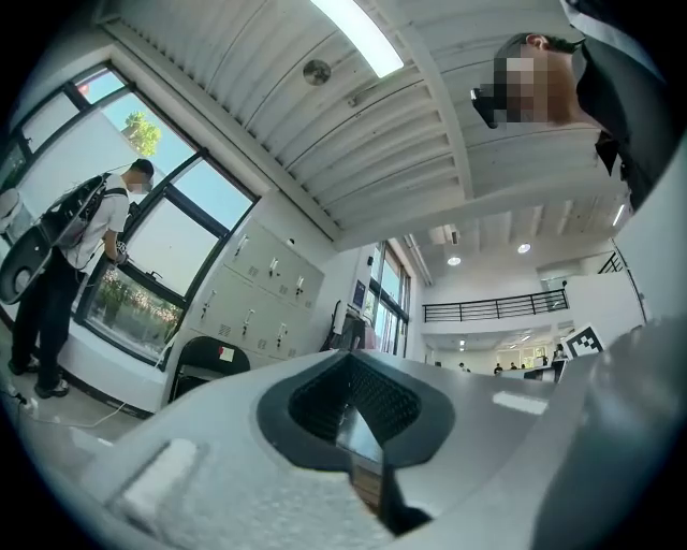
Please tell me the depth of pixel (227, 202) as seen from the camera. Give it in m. 1.601 m, roughly.
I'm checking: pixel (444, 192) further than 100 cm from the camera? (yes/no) yes
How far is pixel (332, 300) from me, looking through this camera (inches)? The depth is 92.9 in.
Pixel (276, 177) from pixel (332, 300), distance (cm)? Just about 181.2 cm.
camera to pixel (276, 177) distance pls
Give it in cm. The camera is 174.0 cm from pixel (276, 177).
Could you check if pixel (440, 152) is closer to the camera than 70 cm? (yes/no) no
